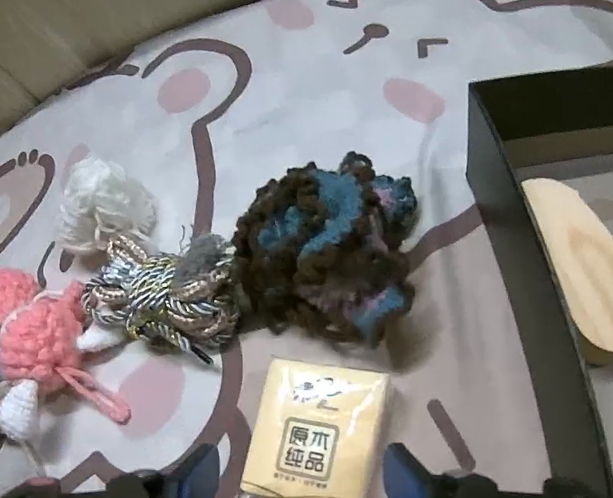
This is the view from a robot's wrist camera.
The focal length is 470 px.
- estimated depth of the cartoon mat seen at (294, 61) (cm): 32.1
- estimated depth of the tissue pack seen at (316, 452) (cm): 17.1
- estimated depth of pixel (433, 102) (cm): 27.3
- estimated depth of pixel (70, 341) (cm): 23.8
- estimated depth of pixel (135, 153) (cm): 32.6
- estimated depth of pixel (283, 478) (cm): 17.0
